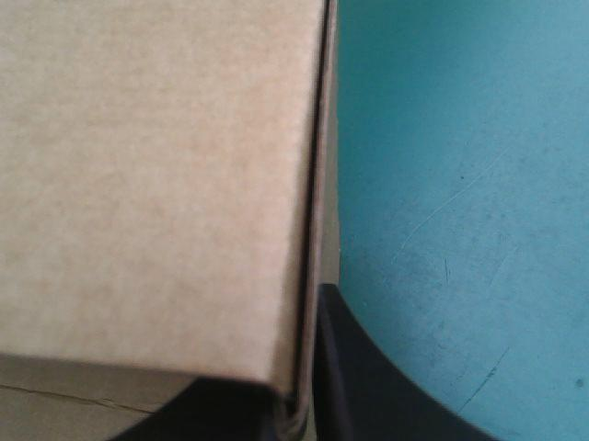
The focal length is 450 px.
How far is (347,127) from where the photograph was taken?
299mm

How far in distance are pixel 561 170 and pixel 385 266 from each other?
0.360ft

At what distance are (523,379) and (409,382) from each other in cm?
17.3

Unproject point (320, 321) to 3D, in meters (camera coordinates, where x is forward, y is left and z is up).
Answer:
(0.097, -0.006, -0.026)

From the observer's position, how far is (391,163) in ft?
0.916

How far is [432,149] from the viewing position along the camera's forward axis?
0.276 m

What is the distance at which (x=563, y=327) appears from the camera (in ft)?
0.720

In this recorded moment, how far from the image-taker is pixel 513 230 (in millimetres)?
244

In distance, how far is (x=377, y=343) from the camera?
0.237 meters

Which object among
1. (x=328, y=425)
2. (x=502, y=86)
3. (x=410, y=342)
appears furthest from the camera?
(x=502, y=86)

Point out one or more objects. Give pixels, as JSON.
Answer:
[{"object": "box", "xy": [157, 184]}]

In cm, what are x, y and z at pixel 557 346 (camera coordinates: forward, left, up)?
(21.7, -12.5, -7.0)

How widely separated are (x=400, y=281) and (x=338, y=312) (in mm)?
155

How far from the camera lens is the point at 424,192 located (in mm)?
266

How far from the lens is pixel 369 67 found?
1.034ft

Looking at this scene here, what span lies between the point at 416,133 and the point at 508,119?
53 mm

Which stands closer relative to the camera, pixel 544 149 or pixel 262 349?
pixel 262 349

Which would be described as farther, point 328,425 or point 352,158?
point 352,158
